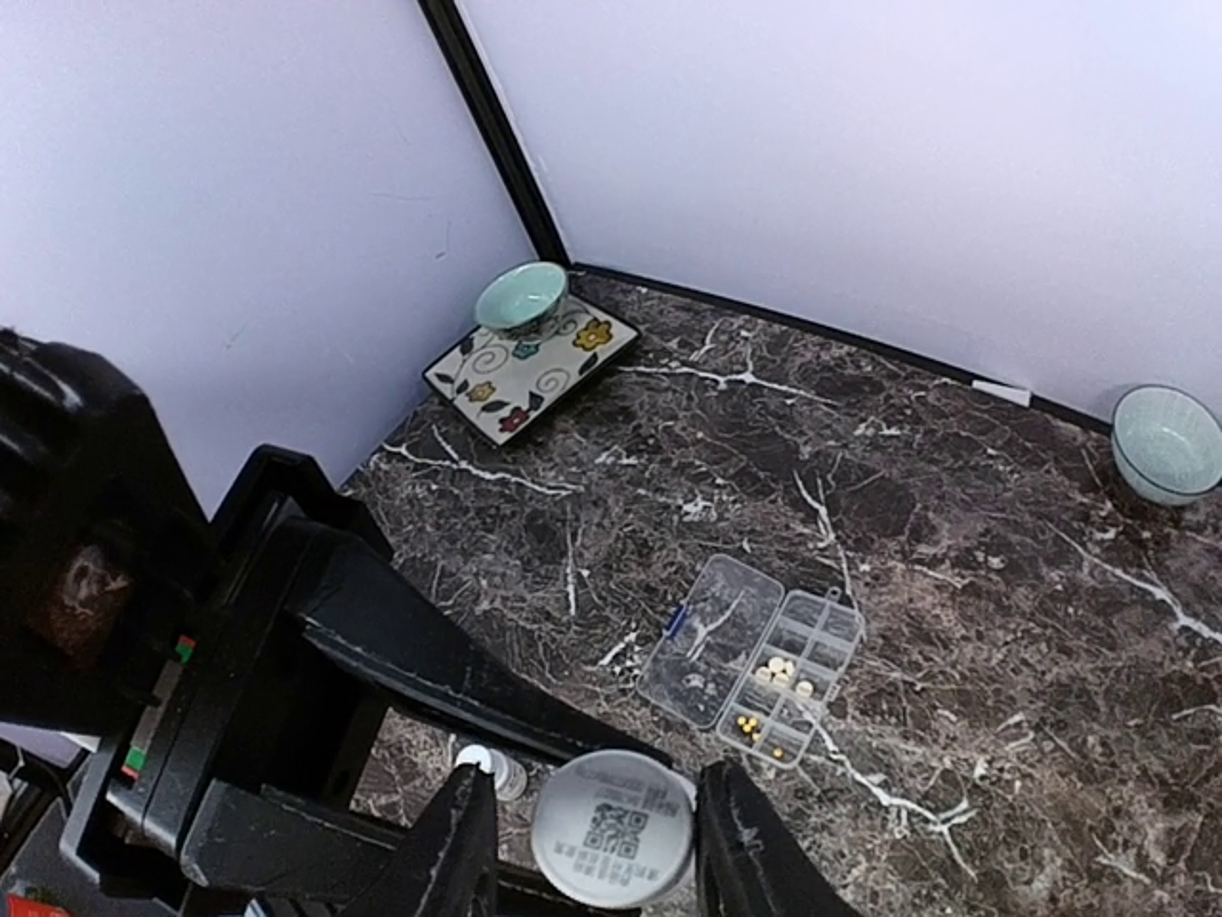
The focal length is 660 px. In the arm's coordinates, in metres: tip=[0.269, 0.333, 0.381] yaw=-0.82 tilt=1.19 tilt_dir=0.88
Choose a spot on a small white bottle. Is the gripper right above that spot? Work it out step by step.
Small white bottle: pixel (611, 826)
Going straight down, the gripper lands at: (595, 792)
Error right in the picture ≈ 0.003 m
Error up in the picture ≈ -0.006 m
Picture right, in the arm's axes = (cos(yaw), sin(yaw)) = (cos(-0.82), sin(-0.82)) = (0.682, -0.731)
Picture up, in the arm's axes = (-sin(yaw), cos(yaw)) = (0.731, 0.682)
Move = error right × picture right + error up × picture up = 0.003 × (0.682, -0.731) + (-0.006) × (0.731, 0.682) = (-0.002, -0.006) m
Goal = tip + move = (0.269, 0.333) + (-0.002, -0.006) = (0.267, 0.327) m
Length of the move = √((-0.002)² + (-0.006)²) = 0.006 m
Lined up (within 0.02 m)? 0.006 < 0.02, so yes
